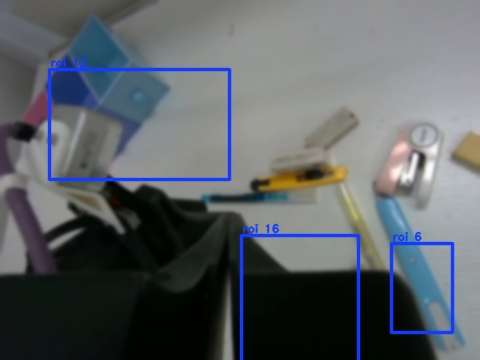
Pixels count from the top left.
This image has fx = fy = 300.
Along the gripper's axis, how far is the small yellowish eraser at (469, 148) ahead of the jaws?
90 mm
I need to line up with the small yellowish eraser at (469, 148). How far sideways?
188 mm to the right
